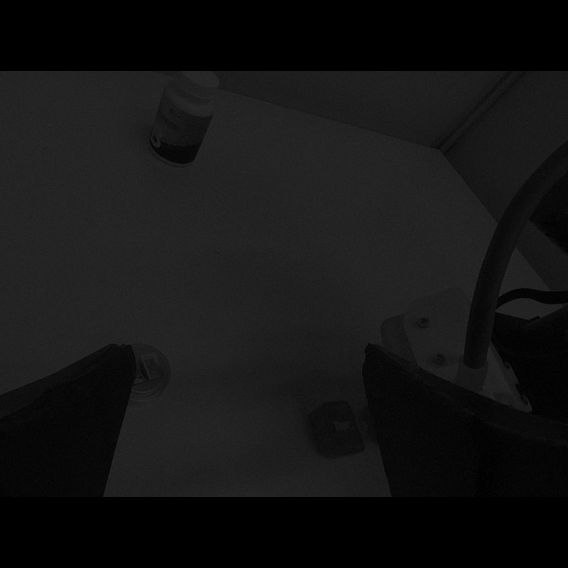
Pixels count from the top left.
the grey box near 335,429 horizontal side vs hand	right
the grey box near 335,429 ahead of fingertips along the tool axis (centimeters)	3
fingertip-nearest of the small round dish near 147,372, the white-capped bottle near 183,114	small round dish
